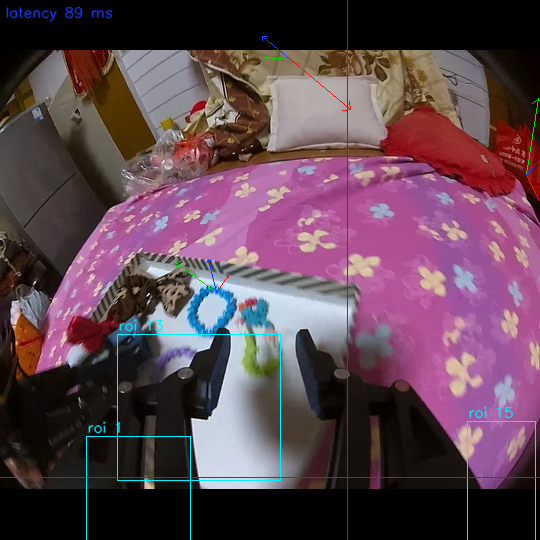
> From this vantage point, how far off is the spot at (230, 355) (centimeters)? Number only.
18.9
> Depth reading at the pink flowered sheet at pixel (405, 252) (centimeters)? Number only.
20.1
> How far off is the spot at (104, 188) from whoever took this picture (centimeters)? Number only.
122.0
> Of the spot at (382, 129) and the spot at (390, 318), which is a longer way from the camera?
spot at (382, 129)
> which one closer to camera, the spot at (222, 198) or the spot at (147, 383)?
spot at (147, 383)
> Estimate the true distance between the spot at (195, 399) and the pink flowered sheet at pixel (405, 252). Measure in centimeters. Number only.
25.2
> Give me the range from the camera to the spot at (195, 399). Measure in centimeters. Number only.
6.8
